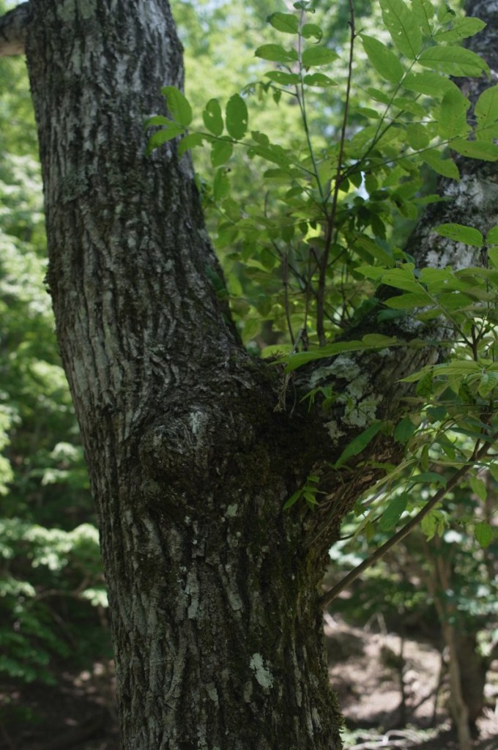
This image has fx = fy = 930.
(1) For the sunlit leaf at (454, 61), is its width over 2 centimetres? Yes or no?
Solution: Yes.
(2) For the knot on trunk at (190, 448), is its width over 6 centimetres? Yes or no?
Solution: Yes.
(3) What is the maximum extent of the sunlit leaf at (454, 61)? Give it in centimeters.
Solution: Estimated 8.0 centimetres.
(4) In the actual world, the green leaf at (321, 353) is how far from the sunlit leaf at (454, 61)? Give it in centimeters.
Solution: I'd say 37.1 centimetres.
